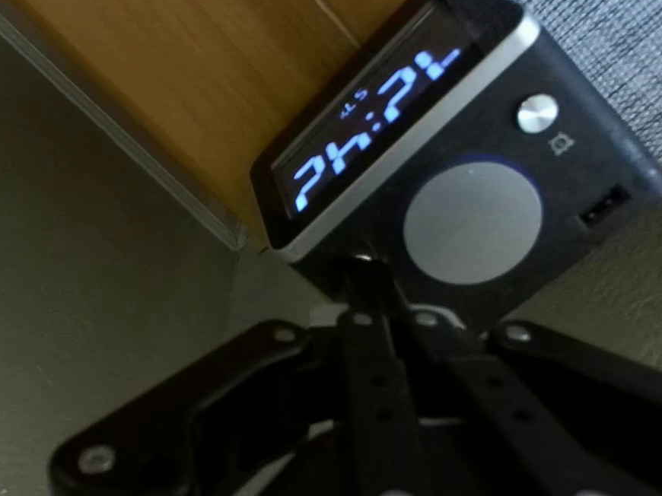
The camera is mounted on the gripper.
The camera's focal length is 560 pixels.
From the image, the width of the large silver disc is estimated at 40 mm.
distance from the small round silver button seen at (537,112) to the clock seen at (469,138) is roughly 18 mm
Looking through the camera, the clock is about 155 mm away.
Measured from the camera, the large silver disc is 162 mm away.
